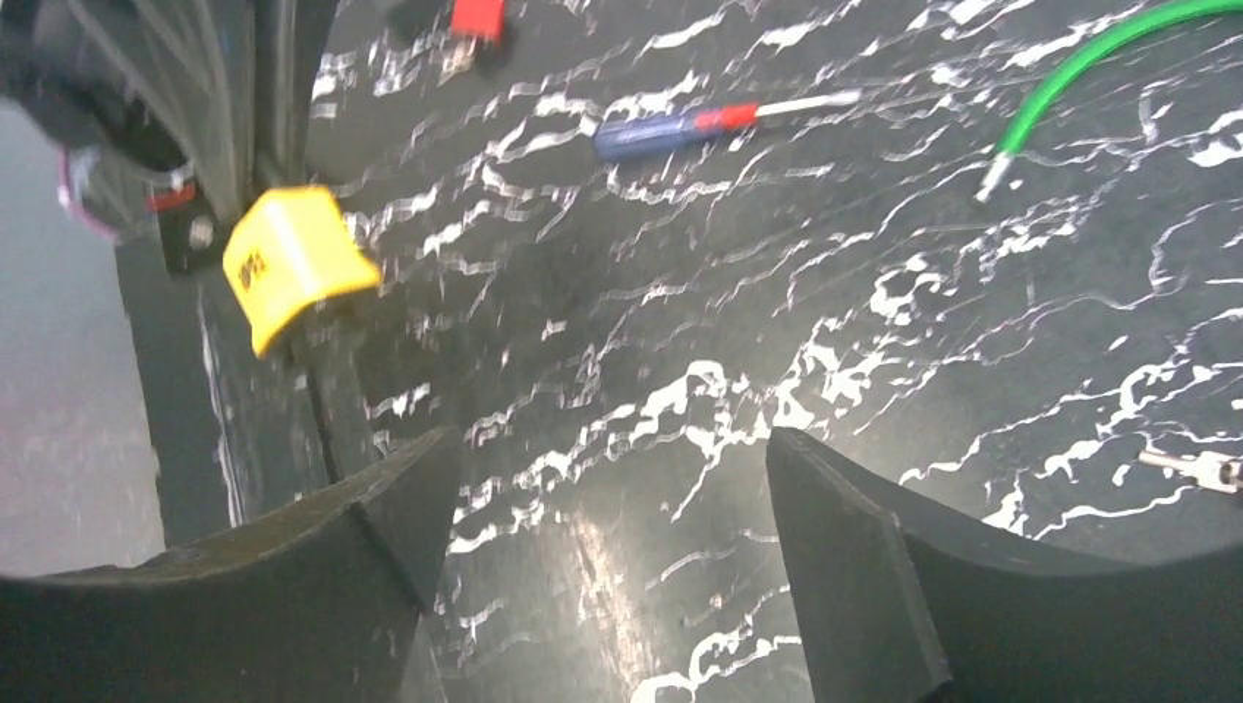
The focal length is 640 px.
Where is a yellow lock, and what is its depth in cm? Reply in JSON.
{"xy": [295, 262], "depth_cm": 17.9}
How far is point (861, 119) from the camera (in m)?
0.388
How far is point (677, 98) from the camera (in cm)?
41.6
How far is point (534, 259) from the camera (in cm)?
40.8
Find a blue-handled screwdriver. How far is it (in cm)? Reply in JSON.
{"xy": [654, 135], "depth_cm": 40.1}
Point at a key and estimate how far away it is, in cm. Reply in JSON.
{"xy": [1214, 467], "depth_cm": 31.0}
